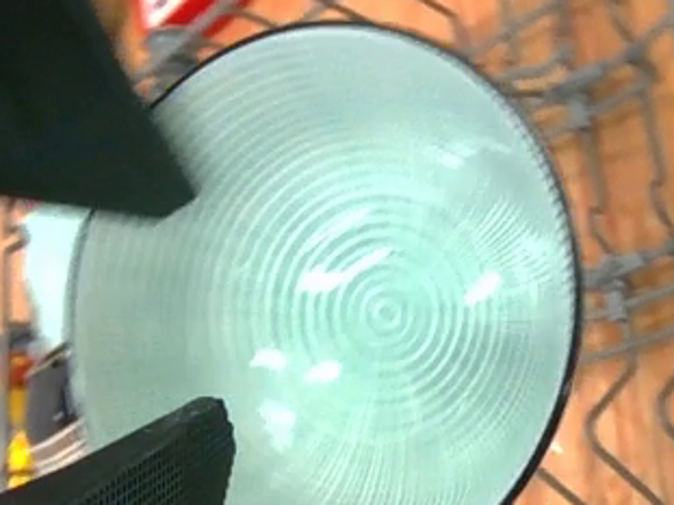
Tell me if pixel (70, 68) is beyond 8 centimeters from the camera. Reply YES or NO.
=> YES.
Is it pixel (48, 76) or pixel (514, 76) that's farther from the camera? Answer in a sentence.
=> My answer is pixel (514, 76).
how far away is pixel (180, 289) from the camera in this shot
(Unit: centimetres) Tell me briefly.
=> Somewhere near 21.6 centimeters.
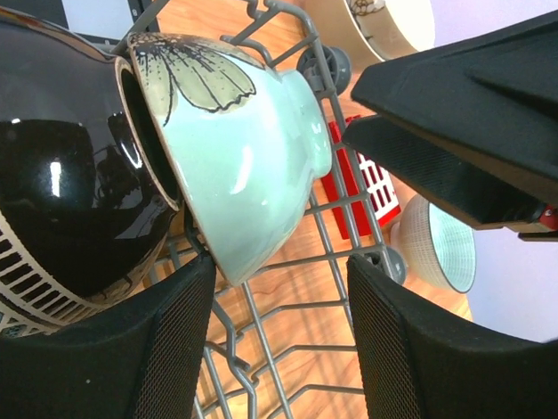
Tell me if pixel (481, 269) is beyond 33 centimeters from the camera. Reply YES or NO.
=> YES.
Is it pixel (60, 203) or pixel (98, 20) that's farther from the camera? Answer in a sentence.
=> My answer is pixel (98, 20).
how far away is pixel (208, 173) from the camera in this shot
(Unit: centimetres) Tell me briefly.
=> Somewhere near 11.9 centimeters.
